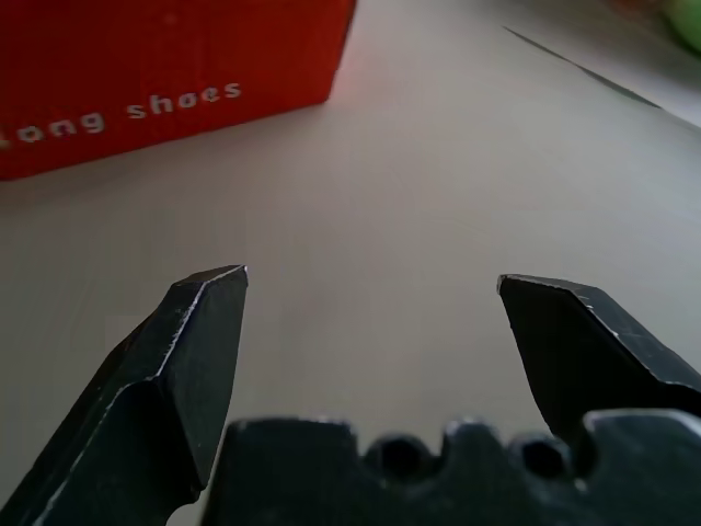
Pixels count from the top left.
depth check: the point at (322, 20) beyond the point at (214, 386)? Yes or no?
yes

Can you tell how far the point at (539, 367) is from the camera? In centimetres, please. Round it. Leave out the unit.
9

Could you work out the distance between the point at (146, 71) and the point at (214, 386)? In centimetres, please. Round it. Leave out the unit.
11

